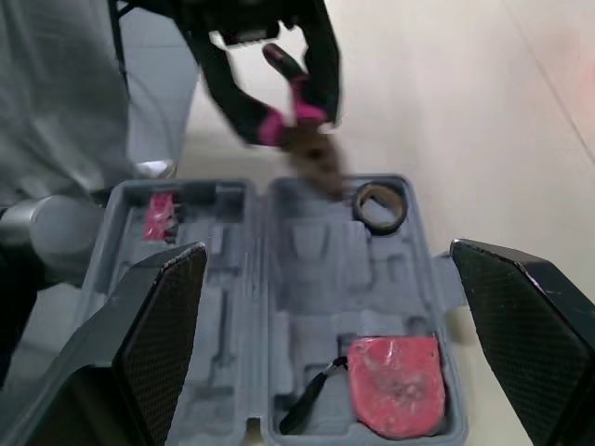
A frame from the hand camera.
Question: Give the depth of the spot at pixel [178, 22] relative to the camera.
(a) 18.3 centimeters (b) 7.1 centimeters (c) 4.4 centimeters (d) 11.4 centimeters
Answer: a

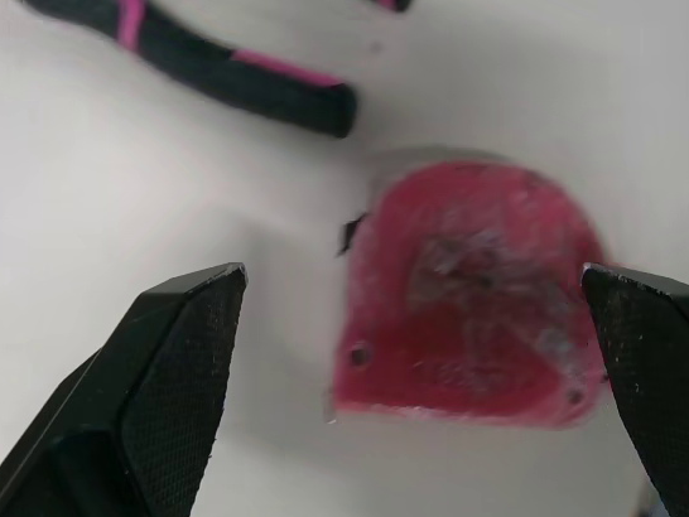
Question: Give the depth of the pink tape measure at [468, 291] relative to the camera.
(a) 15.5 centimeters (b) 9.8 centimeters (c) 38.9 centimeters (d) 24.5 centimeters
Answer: b

